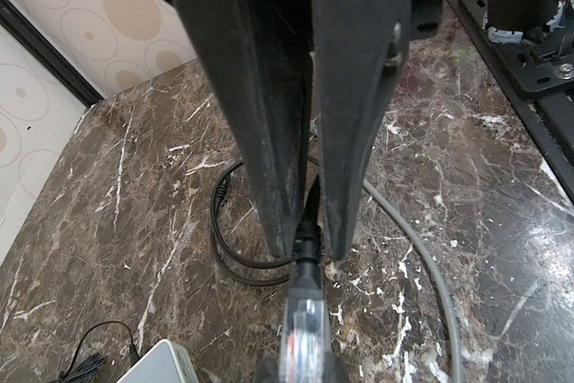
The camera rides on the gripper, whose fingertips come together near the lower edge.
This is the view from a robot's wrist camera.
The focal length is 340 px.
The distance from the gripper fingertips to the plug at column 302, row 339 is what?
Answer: ~14 millimetres
